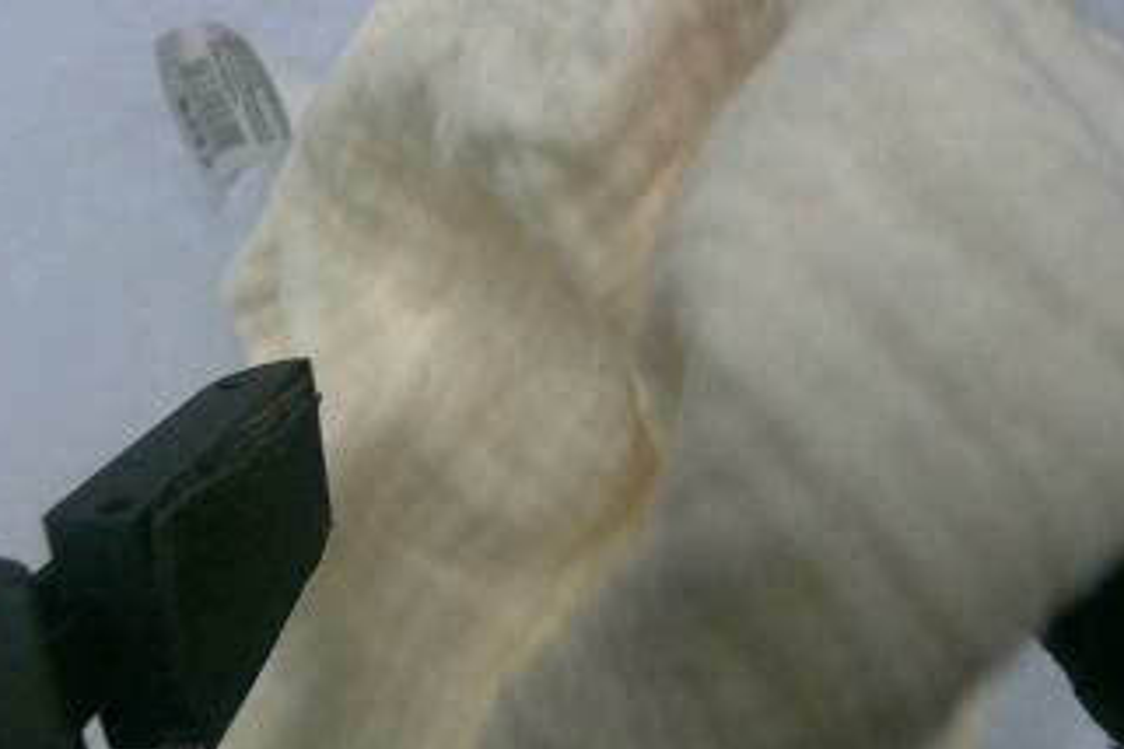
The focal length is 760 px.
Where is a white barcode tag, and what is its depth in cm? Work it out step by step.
Location: (218, 96)
Endpoints: (177, 118), (275, 79)
Size in pixels = √((275 − 177)² + (118 − 79)²) = 105 px
True size ≈ 2.4 cm
Depth = focal length × true size / size in pixels = 760 × 2.4 / 105 = 17.4 cm
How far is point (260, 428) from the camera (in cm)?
8.9
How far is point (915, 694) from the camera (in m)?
0.085
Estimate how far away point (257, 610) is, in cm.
8.7
